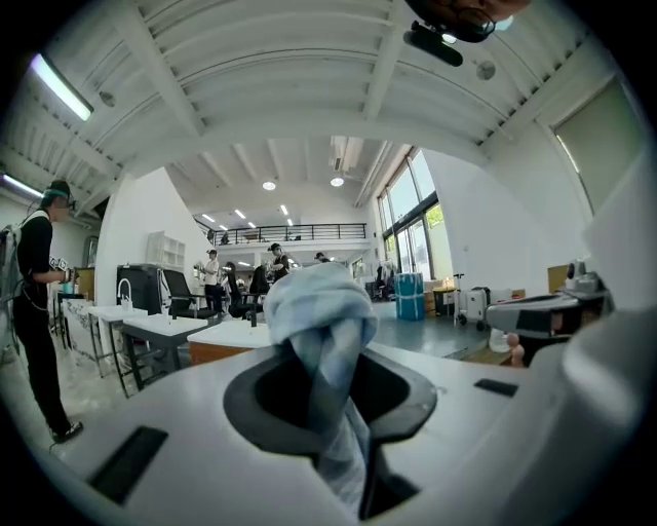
The spot at pixel <429, 181> is how far from the camera (metres)?
Answer:
3.37 m.
Give me the range from the camera to the spot at pixel <432, 341>. Use metres.
Answer:
1.58 m.
Quick one: depth of the spot at pixel <343, 183> (metres)?
Answer:
6.81 m.
i need the depth for the spot at pixel <396, 296>
Use metres.
Answer:
3.05 m.
If I'm looking through this camera, how far away is the spot at pixel <327, 238> (metres)?
Answer:
6.92 m.
Ranking the spot at pixel <434, 226> and the spot at pixel <284, 181> by distance from the camera, which comes out farther?
Answer:
The spot at pixel <284, 181>.
Taking depth into account, what's the distance between the spot at pixel <327, 238> and the spot at pixel <432, 341> (metres)?
Answer:
5.87 m.
